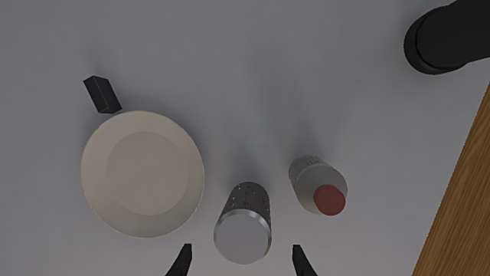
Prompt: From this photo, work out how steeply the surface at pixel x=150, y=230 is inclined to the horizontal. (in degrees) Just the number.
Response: 28

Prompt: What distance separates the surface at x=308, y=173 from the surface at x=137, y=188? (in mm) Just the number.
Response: 286

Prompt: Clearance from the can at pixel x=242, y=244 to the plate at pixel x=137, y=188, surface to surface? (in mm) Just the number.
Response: 41

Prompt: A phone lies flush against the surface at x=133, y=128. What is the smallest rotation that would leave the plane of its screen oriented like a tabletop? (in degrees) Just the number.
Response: 22

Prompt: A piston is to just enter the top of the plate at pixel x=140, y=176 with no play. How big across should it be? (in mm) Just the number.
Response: 207

